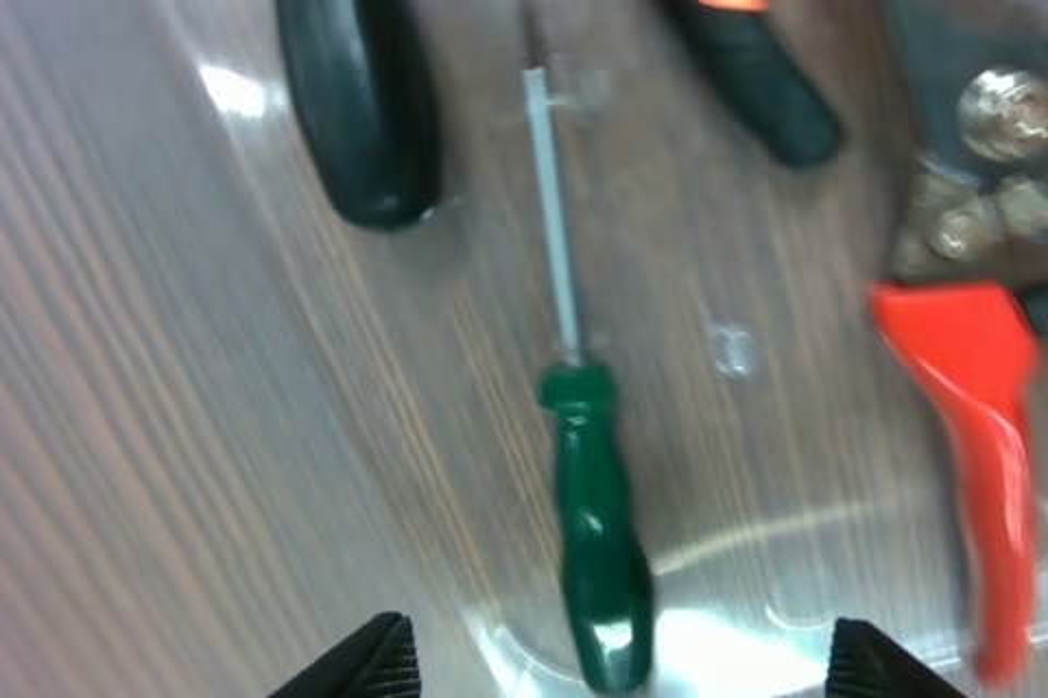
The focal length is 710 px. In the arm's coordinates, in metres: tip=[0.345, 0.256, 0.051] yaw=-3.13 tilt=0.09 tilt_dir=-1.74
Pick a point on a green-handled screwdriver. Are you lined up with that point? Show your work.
Green-handled screwdriver: at (594, 544)
Where the gripper would land: (618, 489)
Error right in the image ~ -0.005 m
Error up in the image ~ -0.009 m
Image right, in the arm's axes = (cos(yaw), sin(yaw)) = (cos(-3.13), sin(-3.13)) = (-1.000, -0.012)
Image up, in the arm's axes = (-sin(yaw), cos(yaw)) = (0.012, -1.000)
Move = error right * image right + error up * image up = -0.005 * (-1.000, -0.012) + (-0.009) * (0.012, -1.000) = (0.005, 0.009) m
New position = tip + move = (0.345, 0.256) + (0.005, 0.009) = (0.350, 0.265) m
Distance to move = sqrt(0.005**2 + 0.009**2) = 0.010 m
Lined up (within 0.02 m)? 0.010 < 0.02, so yes
